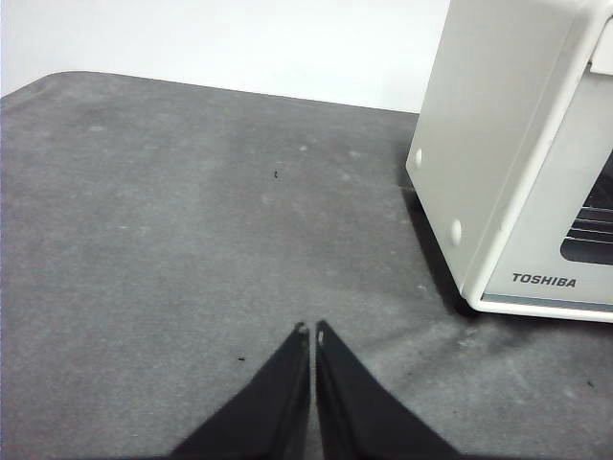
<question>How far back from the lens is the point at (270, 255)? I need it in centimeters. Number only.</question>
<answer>33.5</answer>
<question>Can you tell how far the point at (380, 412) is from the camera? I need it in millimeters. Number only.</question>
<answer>76</answer>
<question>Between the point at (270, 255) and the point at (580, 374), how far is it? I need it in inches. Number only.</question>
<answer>8.8</answer>
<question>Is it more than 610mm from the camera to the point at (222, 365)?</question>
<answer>No</answer>
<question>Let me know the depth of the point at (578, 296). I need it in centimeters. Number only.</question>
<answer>27.3</answer>
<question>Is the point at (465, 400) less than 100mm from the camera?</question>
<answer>No</answer>
